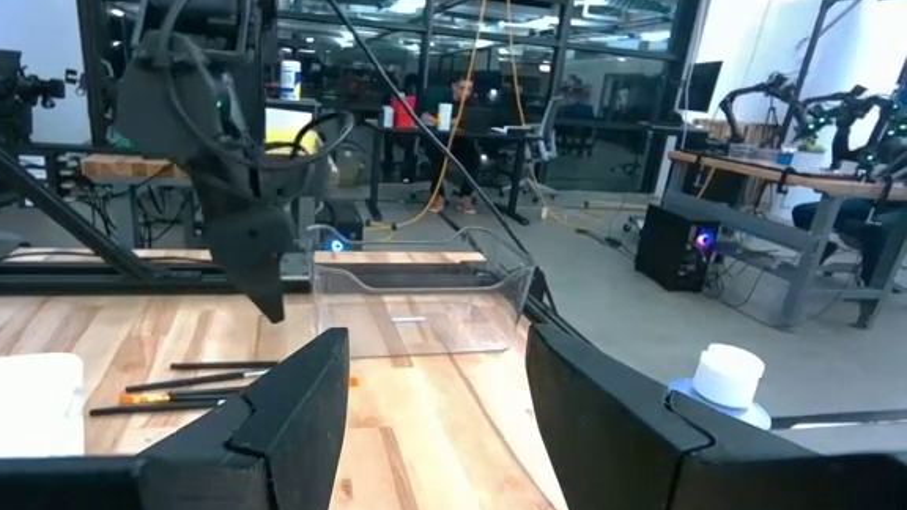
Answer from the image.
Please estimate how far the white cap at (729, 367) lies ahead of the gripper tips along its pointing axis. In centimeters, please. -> 12.3 centimeters
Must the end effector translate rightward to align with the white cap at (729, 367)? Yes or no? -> yes
